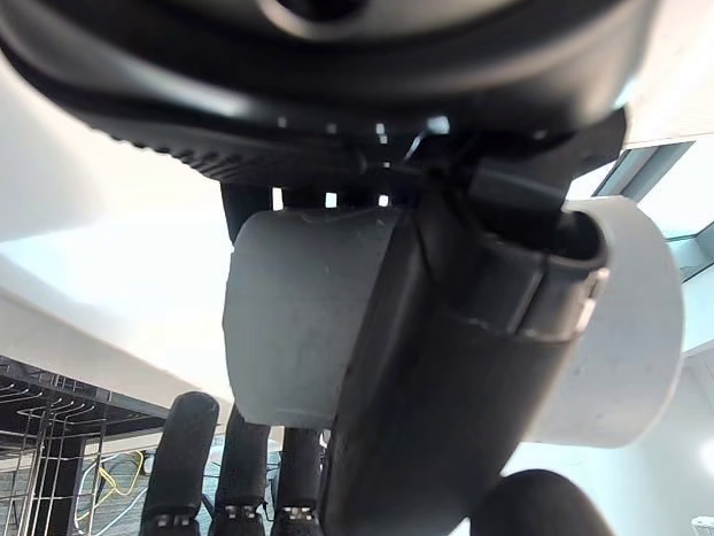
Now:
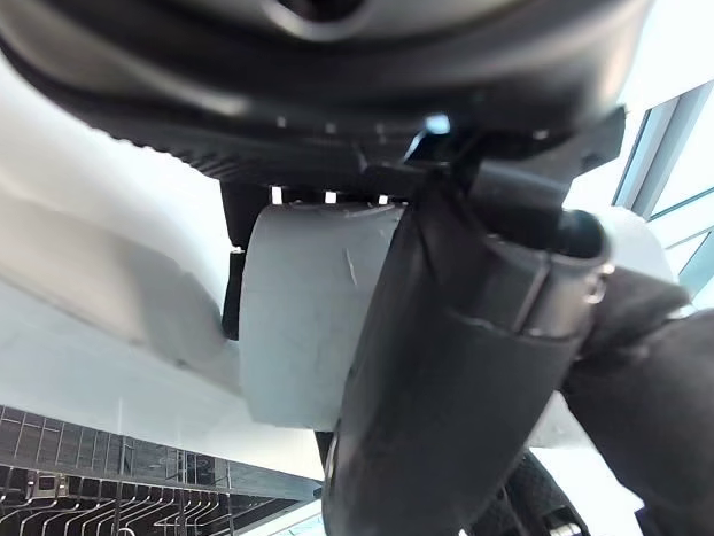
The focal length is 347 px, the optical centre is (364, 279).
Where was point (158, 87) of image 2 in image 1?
on the gripper
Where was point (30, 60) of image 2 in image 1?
on the gripper
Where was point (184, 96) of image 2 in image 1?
on the gripper
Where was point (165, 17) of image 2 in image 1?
on the gripper
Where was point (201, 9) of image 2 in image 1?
on the gripper
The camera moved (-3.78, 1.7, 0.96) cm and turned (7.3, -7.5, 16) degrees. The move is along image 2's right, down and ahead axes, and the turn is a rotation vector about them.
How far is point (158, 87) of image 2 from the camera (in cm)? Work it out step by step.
Match in image 1: it moves with the camera, so can't triangulate
Estimated depth ~ 4.4 cm
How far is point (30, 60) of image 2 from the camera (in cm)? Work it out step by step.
Match in image 1: it moves with the camera, so can't triangulate
Estimated depth ~ 4.3 cm
